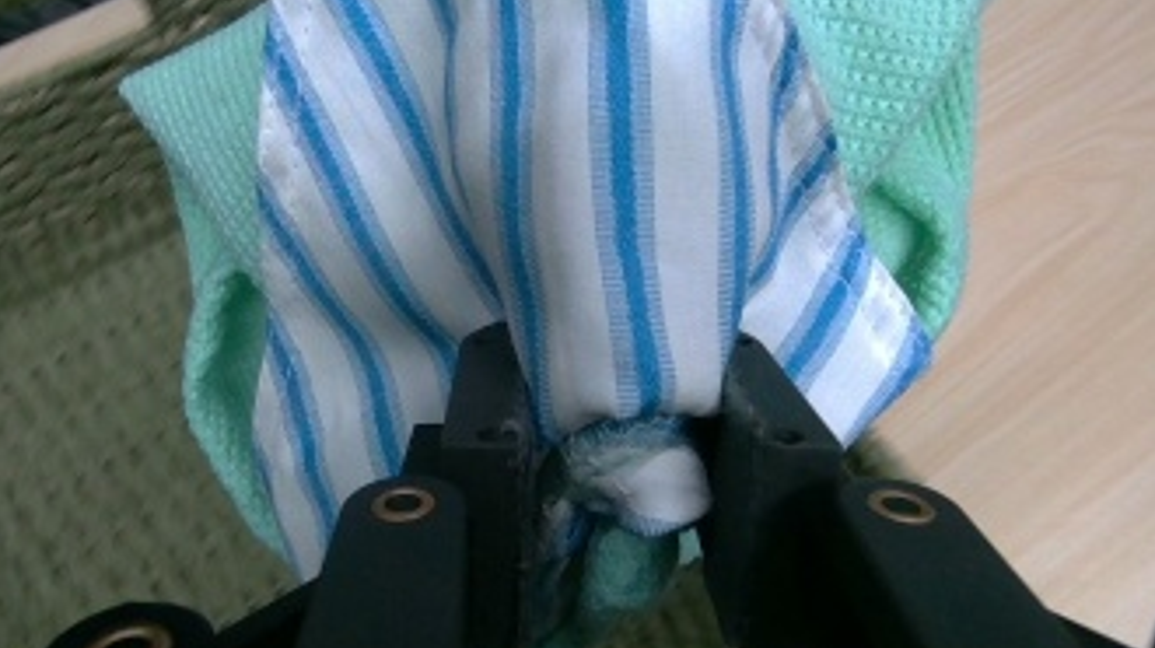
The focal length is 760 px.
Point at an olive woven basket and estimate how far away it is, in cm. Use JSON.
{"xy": [12, 502], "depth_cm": 27.7}
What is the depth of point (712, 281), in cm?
8.6
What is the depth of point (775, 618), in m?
0.08
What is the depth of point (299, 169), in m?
0.10
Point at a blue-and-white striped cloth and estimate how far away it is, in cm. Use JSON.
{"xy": [551, 152], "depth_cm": 8.3}
